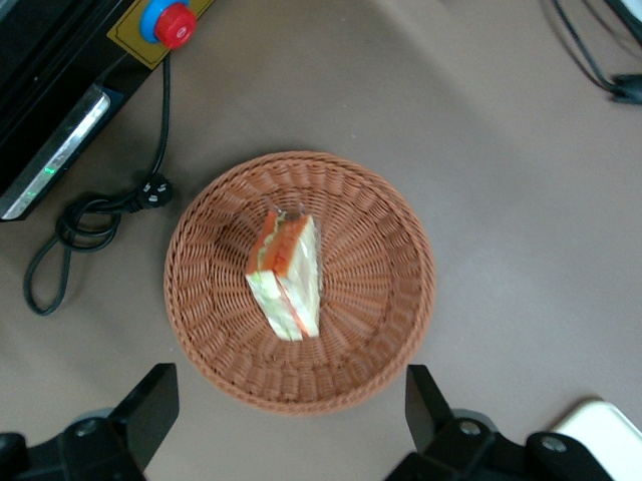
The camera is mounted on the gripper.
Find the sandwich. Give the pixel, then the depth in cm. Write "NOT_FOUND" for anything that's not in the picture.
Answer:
(285, 277), 34.1 cm
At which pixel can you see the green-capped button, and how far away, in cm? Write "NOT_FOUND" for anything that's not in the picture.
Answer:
NOT_FOUND
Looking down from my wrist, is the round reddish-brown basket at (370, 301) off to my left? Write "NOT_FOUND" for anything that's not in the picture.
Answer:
No
